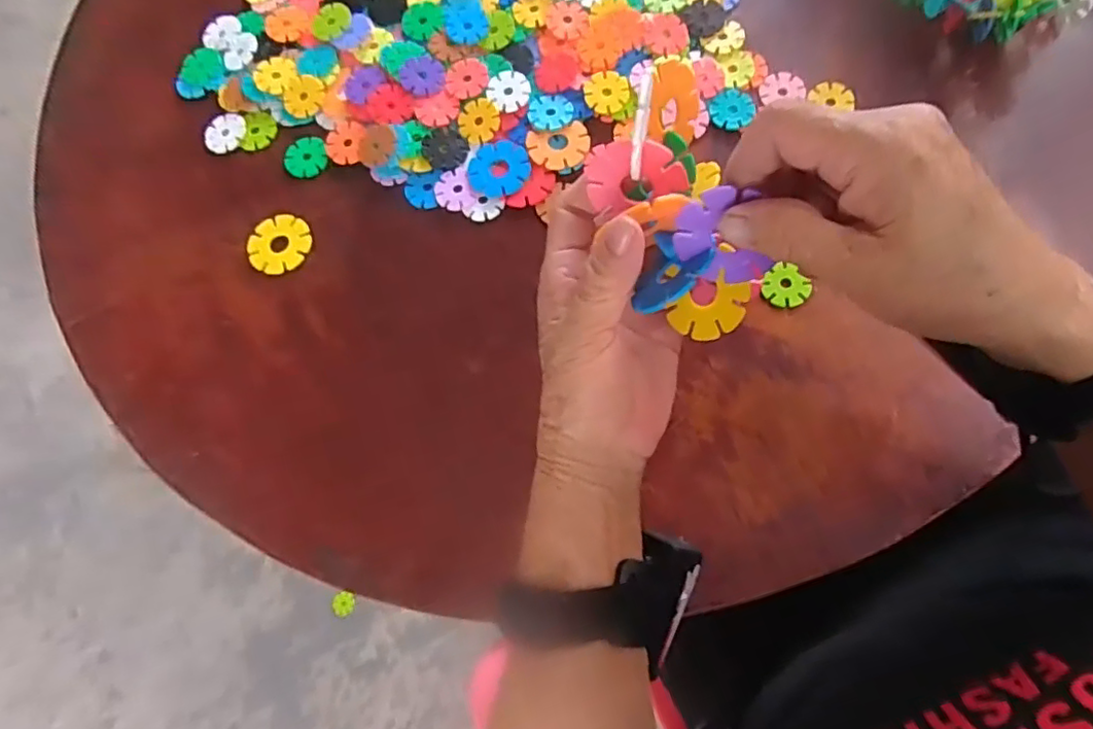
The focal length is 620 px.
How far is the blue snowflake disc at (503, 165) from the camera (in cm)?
43.6
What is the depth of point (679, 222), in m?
0.236
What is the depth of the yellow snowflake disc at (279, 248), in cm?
43.2
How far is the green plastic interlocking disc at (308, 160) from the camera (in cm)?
45.2
